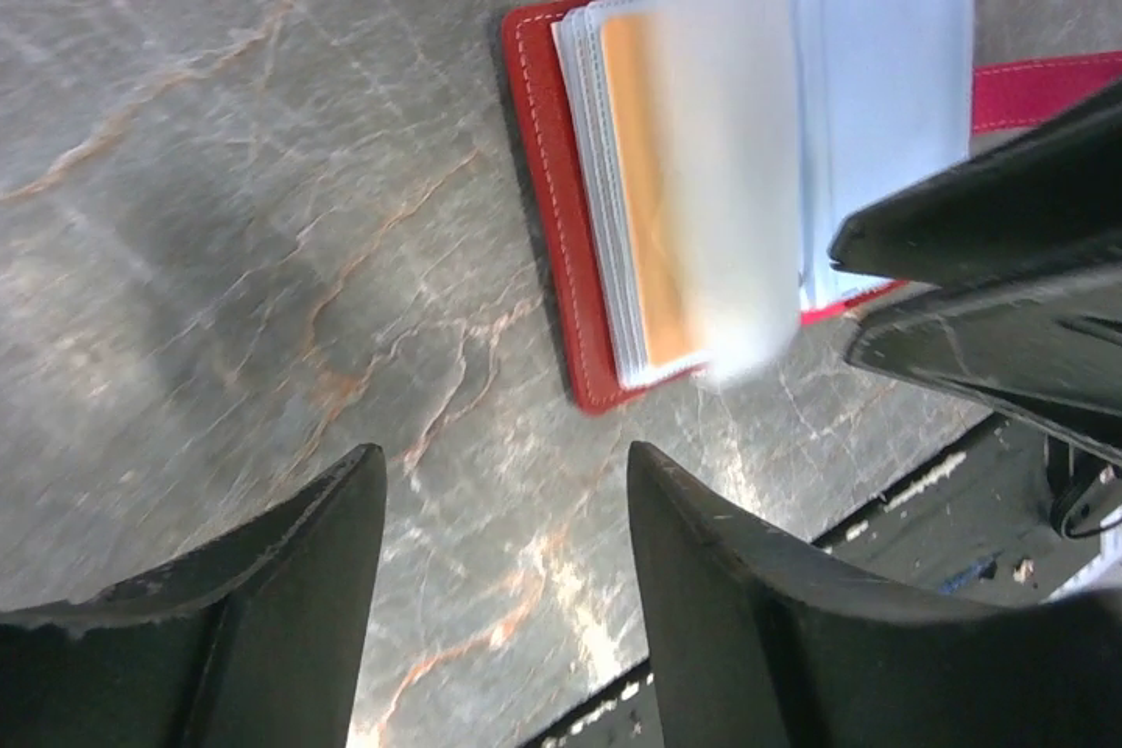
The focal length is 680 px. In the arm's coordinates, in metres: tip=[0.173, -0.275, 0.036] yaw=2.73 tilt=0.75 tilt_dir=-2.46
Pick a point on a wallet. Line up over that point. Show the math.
Wallet: pixel (631, 346)
Going straight down, the gripper lands at: (457, 421)
Gap right in the picture ≈ 0.046 m
Gap up in the picture ≈ 0.018 m
Picture right, in the arm's axes = (cos(yaw), sin(yaw)) = (cos(2.73), sin(2.73)) = (-0.916, 0.400)
Picture up, in the arm's axes = (-sin(yaw), cos(yaw)) = (-0.400, -0.916)
Move = gap right × picture right + gap up × picture up = 0.046 × (-0.916, 0.400) + 0.018 × (-0.400, -0.916) = (-0.049, 0.002) m
Goal = tip + move = (0.173, -0.275) + (-0.049, 0.002) = (0.124, -0.273) m
Length of the move = √((-0.049)² + 0.002²) = 0.049 m
Lined up before moving (within 0.02 m)? 0.049 ≥ 0.02, so no
